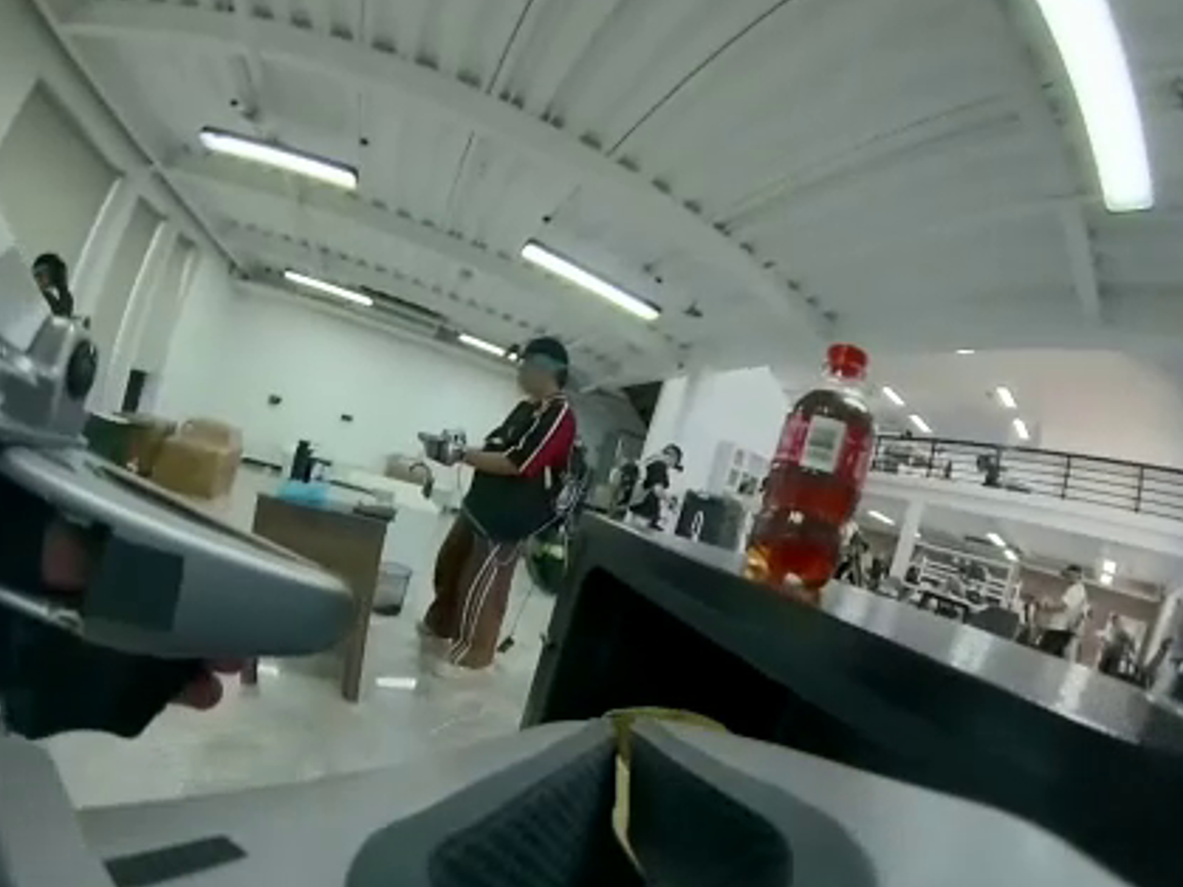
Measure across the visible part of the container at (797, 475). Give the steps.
Actual span ≈ 5.8 cm
Edges: (775, 454), (864, 483)
Apparent span = √((864 − 775)² + (483 − 454)²) = 94 px
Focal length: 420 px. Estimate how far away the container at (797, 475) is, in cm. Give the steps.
Distance from the camera = focal length × actual span ÷ apparent span = 420 × 5.8 ÷ 94 = 25.9 cm
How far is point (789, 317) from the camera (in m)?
2.87
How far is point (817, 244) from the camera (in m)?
2.19
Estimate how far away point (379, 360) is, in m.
4.45
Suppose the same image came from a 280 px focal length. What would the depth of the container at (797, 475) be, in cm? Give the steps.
Distance from the camera = focal length × actual span ÷ apparent span = 280 × 5.8 ÷ 94 = 17.3 cm
